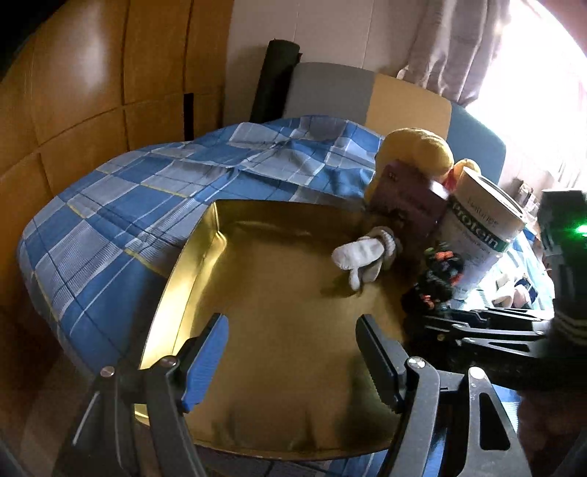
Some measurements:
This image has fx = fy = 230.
Quick one: depth of the purple box (inches)? If it isn't there, say 'not visible'. 11.1 inches
Camera-to-point (x=448, y=260) range (inches)? 6.1 inches
What is the depth value of the protein can (inches)? If it isn't there, say 'not visible'. 8.1 inches
At which pixel can you see the tray, and how far away, in inches? If it isn't there, say 'not visible'. (x=256, y=293), 9.6 inches
is there a white sock-like soft toy here
(yes/no) Yes
